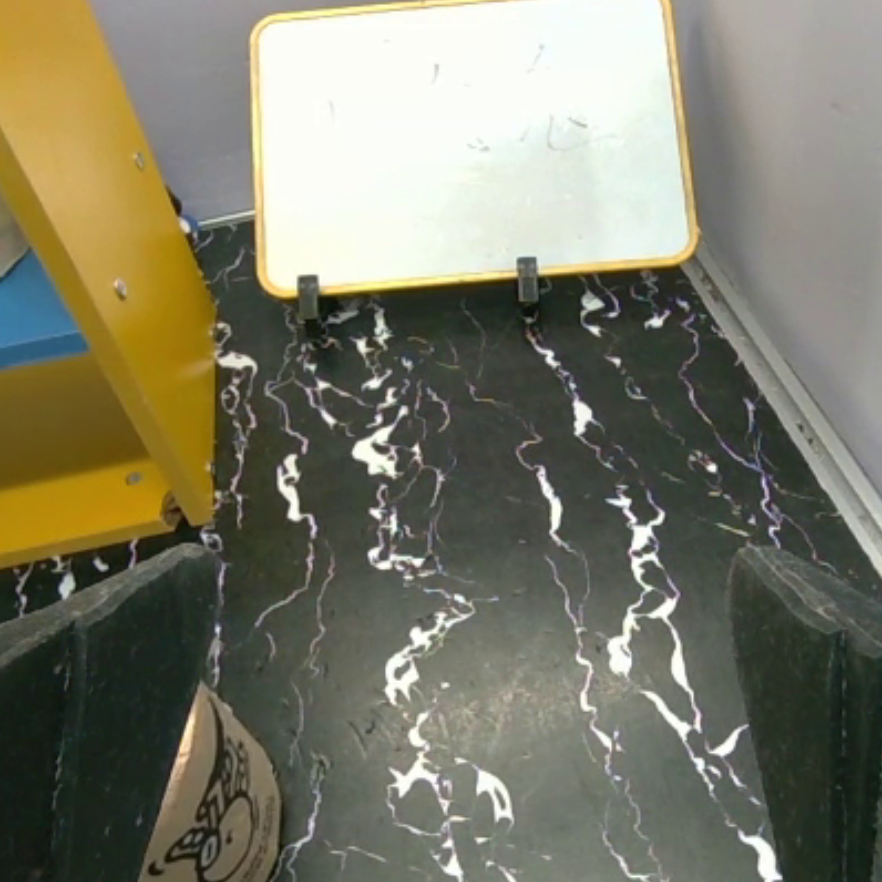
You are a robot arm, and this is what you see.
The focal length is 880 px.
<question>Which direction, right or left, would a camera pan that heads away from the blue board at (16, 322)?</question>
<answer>Right.</answer>
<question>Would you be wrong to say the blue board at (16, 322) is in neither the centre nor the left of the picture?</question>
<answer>Yes.</answer>
